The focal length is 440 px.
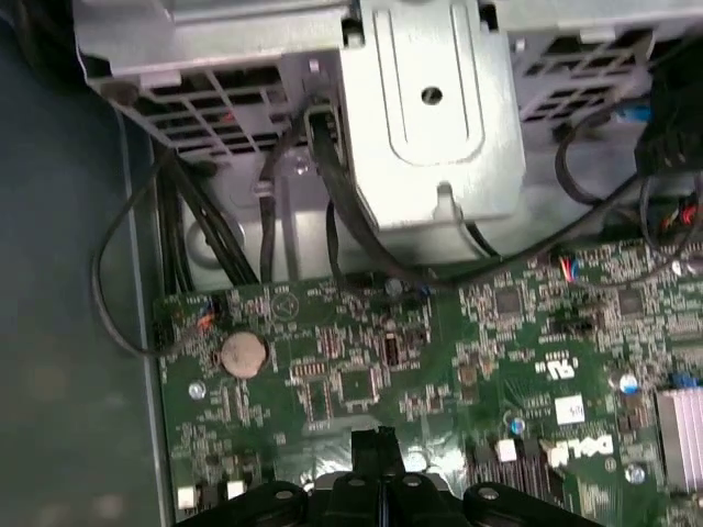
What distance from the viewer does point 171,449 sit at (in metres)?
0.20

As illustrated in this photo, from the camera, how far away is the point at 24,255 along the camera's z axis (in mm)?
127

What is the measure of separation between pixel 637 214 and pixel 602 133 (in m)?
0.05

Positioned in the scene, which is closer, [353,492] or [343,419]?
[353,492]

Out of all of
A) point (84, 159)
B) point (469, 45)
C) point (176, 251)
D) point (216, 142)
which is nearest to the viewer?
point (469, 45)

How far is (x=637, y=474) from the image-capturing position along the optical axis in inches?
7.85

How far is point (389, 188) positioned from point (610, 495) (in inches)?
7.30

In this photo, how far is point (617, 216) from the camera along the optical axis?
0.713 feet

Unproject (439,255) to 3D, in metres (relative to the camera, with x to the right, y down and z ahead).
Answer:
(0.045, -0.006, 0.215)

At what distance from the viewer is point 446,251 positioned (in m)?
0.21

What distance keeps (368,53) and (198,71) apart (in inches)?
1.99

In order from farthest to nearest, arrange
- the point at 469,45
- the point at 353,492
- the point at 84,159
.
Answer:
the point at 84,159 → the point at 469,45 → the point at 353,492

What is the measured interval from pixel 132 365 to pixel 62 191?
7.5cm

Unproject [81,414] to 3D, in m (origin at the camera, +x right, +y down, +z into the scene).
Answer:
(-0.089, 0.049, 0.143)

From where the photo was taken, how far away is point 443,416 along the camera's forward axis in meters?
0.20

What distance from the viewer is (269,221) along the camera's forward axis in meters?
0.22

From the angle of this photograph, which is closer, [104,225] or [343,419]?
[104,225]

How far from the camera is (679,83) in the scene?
0.15 meters

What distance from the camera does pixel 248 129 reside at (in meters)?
0.18

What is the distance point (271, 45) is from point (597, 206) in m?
0.15

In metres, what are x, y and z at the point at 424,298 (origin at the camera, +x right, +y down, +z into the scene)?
(0.035, 0.014, 0.201)
